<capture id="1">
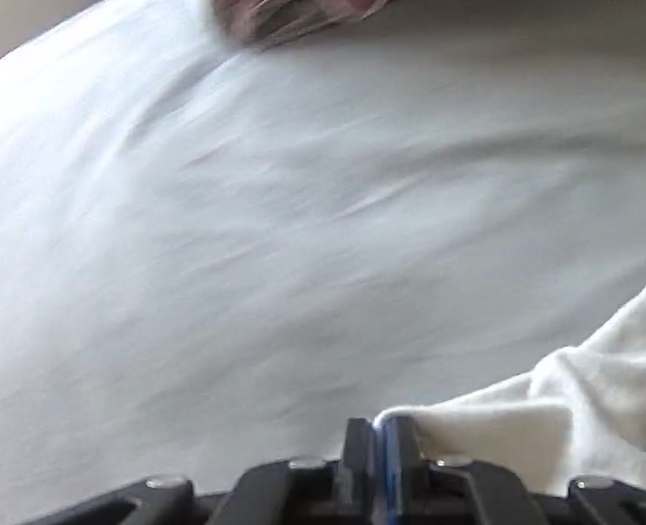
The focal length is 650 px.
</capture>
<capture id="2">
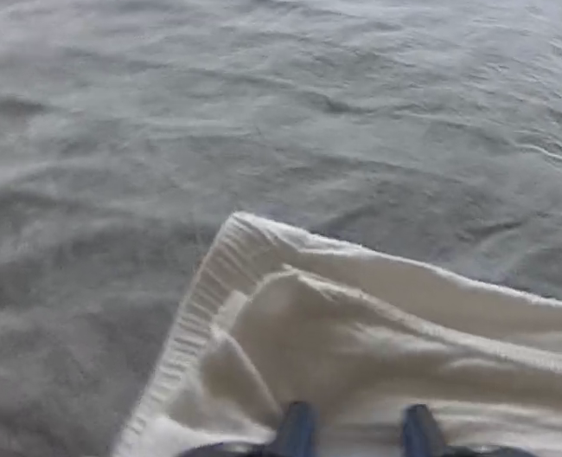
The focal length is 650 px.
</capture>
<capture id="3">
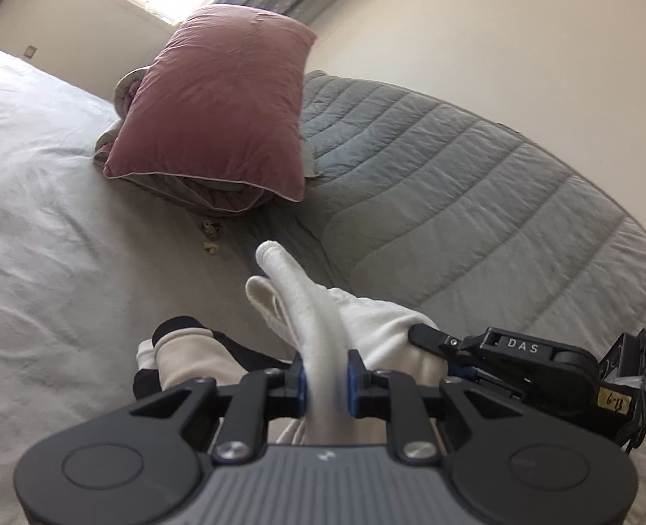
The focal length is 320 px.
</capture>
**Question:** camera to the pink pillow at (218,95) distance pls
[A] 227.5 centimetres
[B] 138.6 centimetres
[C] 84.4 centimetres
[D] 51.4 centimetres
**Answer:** [D]

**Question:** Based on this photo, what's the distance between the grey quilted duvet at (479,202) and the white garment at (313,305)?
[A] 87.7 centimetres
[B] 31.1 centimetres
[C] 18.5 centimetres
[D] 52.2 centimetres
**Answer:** [D]

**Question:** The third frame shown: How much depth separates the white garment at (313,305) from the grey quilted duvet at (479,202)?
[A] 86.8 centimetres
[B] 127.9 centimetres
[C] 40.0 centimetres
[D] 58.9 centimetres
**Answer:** [C]

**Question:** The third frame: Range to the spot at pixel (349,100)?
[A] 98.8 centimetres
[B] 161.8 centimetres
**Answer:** [A]

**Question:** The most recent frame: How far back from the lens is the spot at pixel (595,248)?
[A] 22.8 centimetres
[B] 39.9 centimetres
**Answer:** [B]

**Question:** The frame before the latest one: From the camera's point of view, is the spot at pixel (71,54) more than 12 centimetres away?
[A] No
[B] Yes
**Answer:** [B]

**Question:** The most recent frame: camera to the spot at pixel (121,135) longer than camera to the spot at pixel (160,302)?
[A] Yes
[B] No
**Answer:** [A]

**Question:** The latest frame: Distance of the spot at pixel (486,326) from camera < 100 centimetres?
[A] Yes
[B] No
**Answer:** [A]

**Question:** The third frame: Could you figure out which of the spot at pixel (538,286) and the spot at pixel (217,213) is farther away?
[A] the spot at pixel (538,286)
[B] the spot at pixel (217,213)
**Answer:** [B]

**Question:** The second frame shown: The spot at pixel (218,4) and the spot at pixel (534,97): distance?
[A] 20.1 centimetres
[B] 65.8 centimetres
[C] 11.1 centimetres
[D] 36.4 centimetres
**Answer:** [A]

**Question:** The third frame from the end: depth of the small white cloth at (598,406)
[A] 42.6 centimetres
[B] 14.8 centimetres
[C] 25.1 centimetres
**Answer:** [B]

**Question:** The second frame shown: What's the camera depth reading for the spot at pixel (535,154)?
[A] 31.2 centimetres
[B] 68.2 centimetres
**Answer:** [A]

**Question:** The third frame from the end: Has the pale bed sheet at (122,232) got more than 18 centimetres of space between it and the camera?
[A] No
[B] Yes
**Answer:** [B]

